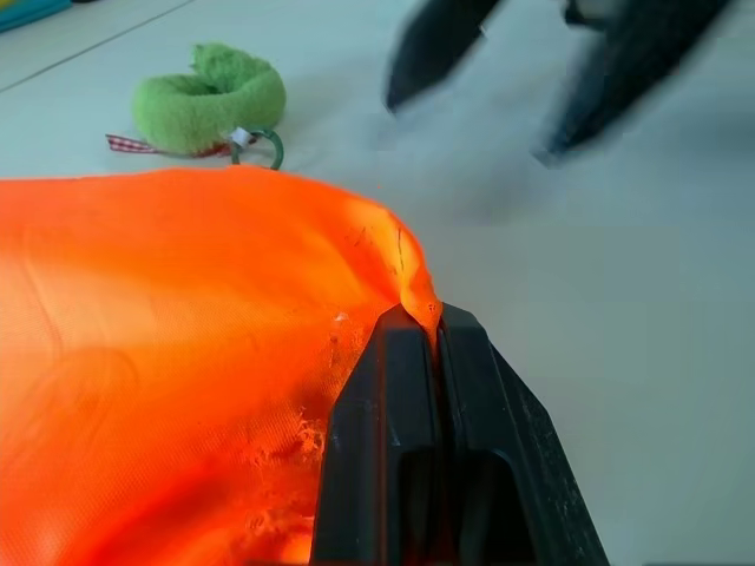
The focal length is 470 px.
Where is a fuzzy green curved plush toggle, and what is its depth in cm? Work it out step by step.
Pixel: (186, 114)
Edges: (135, 122), (276, 71)
Span in the image = √((276 − 135)² + (122 − 71)²) = 150 px
Physical span ≈ 6.4 cm
Distance from the camera = focal length × physical span ÷ span in the image = 470 × 6.4 ÷ 150 = 20.1 cm
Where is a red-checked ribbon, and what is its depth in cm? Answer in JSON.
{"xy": [122, 144], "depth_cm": 20.9}
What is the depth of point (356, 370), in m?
0.07
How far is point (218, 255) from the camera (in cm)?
11.8
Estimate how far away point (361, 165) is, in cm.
19.8
